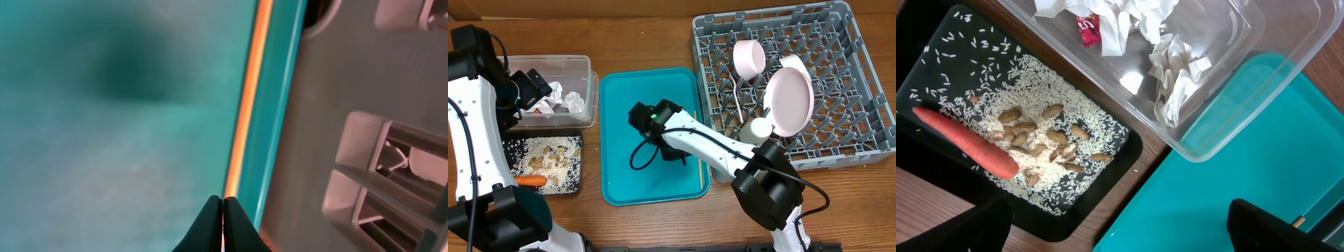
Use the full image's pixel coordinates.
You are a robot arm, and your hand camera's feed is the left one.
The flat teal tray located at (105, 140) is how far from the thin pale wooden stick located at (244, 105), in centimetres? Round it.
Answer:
The distance is about 9 centimetres.
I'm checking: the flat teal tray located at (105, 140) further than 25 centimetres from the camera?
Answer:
No
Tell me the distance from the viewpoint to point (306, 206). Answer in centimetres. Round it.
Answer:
Looks like 13 centimetres.
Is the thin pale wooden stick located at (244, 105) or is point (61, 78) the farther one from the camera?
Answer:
It would be the thin pale wooden stick located at (244, 105).
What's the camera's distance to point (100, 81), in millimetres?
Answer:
I'd estimate 116 millimetres.
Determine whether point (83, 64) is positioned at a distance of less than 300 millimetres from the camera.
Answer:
Yes
